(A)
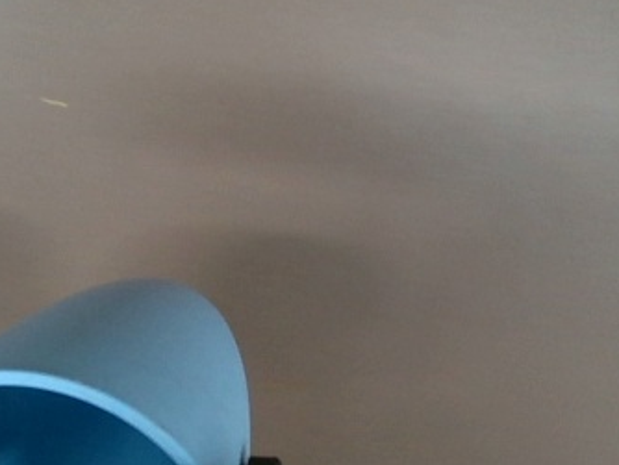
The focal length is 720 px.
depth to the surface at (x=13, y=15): 28.7 cm.
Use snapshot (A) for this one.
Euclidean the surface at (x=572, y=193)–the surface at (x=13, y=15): 28.1 cm.
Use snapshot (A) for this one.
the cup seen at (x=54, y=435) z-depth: 19.5 cm.
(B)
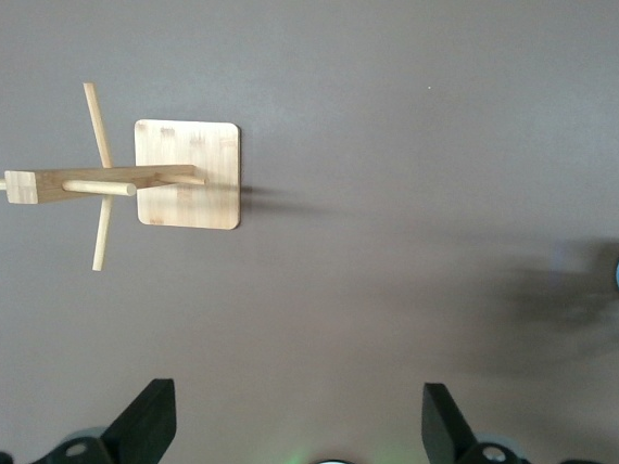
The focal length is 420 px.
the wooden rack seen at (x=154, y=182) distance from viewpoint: 52.1 cm.
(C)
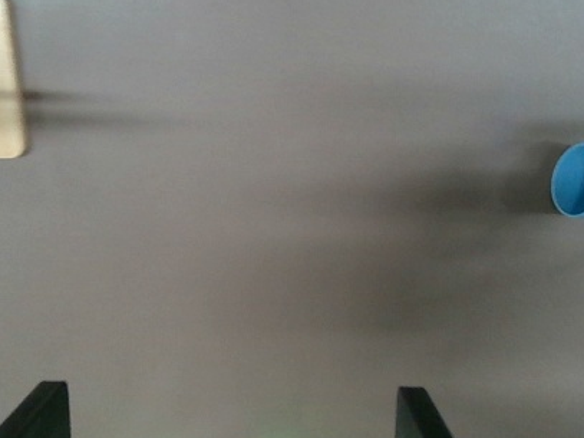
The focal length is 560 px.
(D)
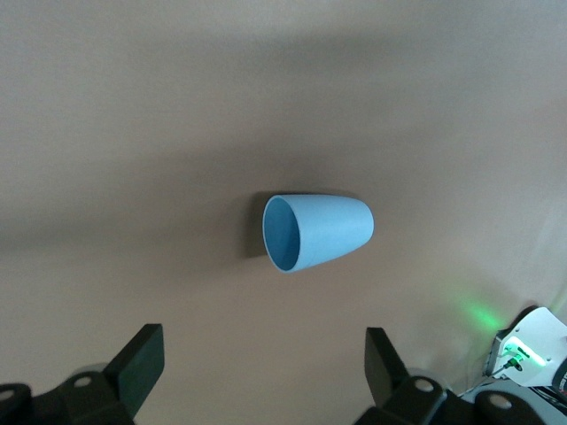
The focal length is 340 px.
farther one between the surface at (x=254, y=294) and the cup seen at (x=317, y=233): The surface at (x=254, y=294).
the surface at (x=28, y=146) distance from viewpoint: 25.4 cm.
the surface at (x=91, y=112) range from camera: 26.2 cm.
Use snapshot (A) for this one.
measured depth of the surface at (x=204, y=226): 33.1 cm.
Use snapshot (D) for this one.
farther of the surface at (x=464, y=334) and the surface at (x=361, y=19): The surface at (x=464, y=334).
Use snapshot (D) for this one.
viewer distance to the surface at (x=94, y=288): 32.3 cm.
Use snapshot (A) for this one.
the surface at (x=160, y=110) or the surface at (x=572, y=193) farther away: The surface at (x=572, y=193).
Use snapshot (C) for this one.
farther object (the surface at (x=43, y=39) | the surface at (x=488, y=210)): The surface at (x=488, y=210).
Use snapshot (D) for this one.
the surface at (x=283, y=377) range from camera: 51.0 cm.
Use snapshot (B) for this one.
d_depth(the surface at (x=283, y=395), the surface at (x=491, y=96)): 11.5 cm.
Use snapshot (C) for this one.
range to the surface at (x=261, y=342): 66.5 cm.
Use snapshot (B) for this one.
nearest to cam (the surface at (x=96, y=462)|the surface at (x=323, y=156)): The surface at (x=96, y=462).
